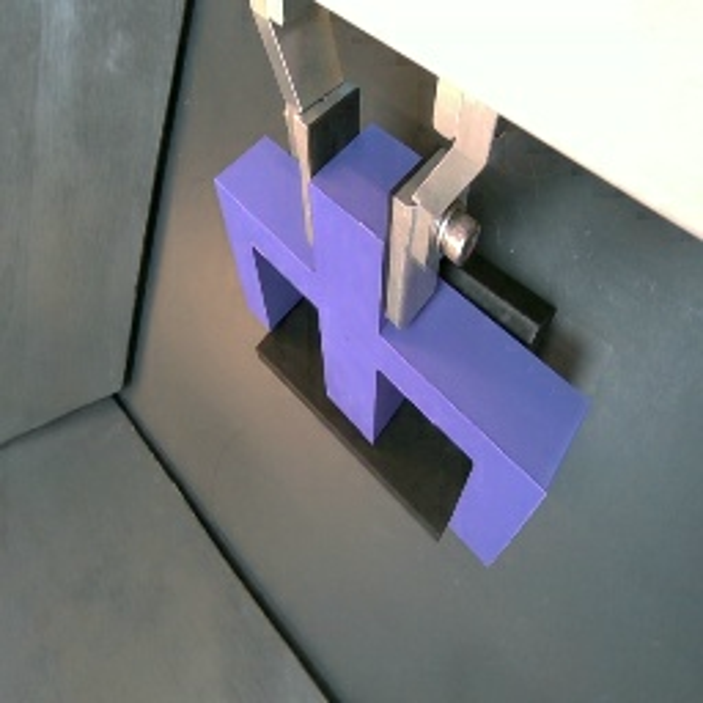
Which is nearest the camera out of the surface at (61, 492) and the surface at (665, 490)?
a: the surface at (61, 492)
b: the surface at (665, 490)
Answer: b
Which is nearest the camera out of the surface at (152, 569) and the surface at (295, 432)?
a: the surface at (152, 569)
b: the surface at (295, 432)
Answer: b
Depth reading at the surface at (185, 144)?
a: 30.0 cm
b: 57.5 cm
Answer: a
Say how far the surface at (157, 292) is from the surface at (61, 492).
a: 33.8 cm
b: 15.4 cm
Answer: b
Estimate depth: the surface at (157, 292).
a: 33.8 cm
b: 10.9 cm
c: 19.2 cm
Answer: a
